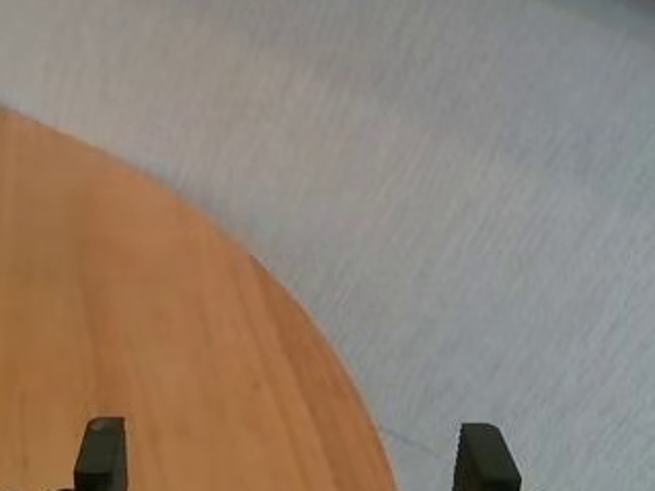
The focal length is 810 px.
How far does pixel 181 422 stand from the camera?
0.373 meters

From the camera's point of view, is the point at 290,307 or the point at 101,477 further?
the point at 290,307

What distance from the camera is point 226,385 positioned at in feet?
1.340

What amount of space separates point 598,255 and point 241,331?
24.3cm

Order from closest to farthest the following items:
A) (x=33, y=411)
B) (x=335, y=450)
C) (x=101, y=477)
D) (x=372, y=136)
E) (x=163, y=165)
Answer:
(x=101, y=477) < (x=33, y=411) < (x=335, y=450) < (x=372, y=136) < (x=163, y=165)

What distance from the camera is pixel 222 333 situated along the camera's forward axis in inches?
17.42

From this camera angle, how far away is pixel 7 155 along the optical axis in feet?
1.690

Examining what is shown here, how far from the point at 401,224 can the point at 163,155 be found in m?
0.173

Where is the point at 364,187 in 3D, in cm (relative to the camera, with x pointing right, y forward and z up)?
(2.3, 55.0, 3.9)

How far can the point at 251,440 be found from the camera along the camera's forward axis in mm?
381

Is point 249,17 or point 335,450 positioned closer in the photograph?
point 335,450

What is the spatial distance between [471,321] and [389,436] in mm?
117

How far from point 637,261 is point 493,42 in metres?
0.169

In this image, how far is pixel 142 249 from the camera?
0.483 m

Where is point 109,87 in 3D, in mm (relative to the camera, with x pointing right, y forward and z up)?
(-153, 552, 111)

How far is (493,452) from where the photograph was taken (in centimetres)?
16.4

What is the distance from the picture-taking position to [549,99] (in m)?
0.507

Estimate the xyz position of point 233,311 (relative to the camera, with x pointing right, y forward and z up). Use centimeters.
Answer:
(-5.5, 46.5, -3.8)

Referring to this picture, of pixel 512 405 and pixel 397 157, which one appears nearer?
pixel 397 157

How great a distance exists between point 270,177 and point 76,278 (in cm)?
17.2

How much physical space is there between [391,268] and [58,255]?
233 mm

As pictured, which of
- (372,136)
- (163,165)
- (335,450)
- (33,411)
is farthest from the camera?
(163,165)

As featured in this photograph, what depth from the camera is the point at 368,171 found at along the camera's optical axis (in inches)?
21.47
